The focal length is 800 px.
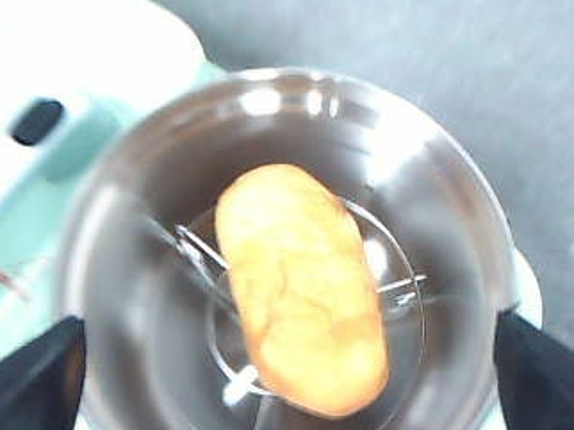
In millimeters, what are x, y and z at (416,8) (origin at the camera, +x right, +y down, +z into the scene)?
(79, -126, 481)

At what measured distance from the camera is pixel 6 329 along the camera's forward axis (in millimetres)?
328

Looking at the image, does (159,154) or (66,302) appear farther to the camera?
(159,154)

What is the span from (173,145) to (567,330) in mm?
233

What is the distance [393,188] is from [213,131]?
0.07 m

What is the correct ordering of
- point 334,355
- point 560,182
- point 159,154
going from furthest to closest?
point 560,182, point 159,154, point 334,355

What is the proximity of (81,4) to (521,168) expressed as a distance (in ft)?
0.81

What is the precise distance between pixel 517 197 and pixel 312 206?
19.0cm

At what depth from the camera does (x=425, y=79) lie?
0.46m

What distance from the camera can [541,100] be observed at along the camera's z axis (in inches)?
18.03

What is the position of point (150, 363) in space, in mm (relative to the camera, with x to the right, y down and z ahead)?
(-49, 53, 294)

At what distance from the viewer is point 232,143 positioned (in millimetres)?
302

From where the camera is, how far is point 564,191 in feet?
1.44

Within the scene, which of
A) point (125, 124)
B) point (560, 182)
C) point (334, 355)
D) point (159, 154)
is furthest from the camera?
point (560, 182)

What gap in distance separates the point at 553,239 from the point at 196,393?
0.738 ft

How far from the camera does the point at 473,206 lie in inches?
10.73

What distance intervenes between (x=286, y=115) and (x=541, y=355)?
203 mm

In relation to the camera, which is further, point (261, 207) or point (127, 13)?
point (127, 13)

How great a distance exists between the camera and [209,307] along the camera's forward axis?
316mm

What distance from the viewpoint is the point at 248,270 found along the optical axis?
0.28m

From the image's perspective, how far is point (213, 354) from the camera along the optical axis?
306mm

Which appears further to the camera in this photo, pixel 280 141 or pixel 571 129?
pixel 571 129

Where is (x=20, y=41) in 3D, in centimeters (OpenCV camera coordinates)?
(-12.2, -7.9, 36.4)
